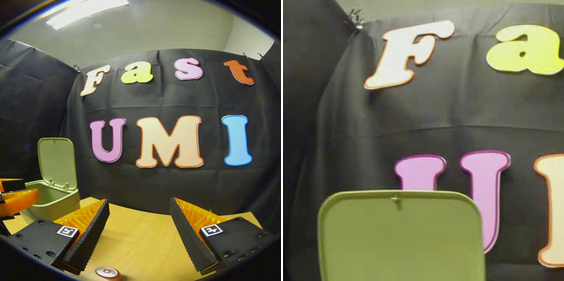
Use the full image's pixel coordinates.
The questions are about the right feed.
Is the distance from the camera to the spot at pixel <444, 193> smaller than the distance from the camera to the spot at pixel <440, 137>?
yes

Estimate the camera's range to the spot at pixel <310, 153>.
35.1 inches

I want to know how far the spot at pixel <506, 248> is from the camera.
24.1 inches

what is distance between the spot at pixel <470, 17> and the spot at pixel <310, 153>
28.2 inches

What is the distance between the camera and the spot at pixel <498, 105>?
30.3 inches

